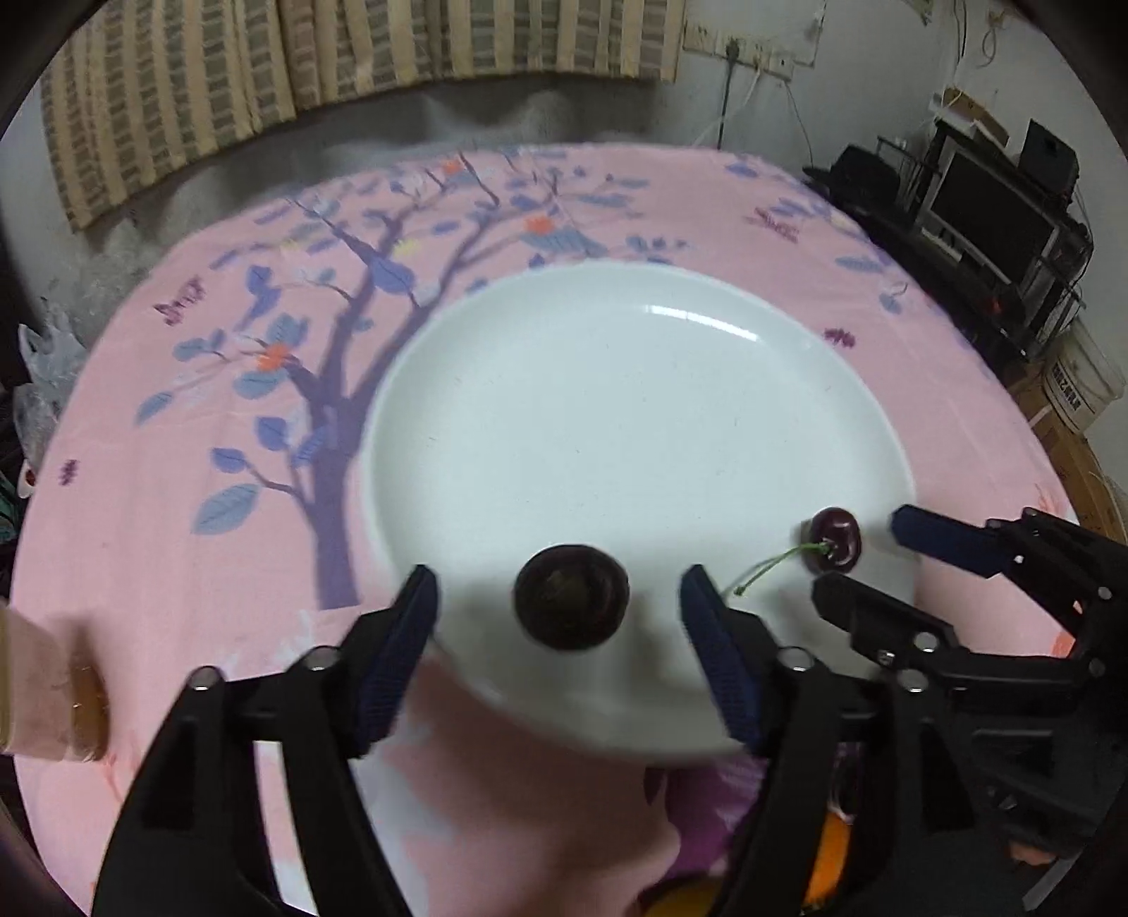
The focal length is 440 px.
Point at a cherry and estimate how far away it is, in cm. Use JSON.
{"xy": [836, 540], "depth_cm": 15.3}
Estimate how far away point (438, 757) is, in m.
0.13
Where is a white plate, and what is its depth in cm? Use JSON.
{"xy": [635, 296], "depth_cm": 24.4}
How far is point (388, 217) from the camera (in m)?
0.33
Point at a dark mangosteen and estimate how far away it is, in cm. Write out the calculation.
Location: (572, 605)
Opposite edges: (512, 598), (629, 598)
Apparent span = 629 - 512 = 117 px
True span ≈ 3.8 cm
Distance = focal length × true span / apparent span = 440 × 3.8 / 117 = 14.3 cm
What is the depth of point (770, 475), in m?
0.20
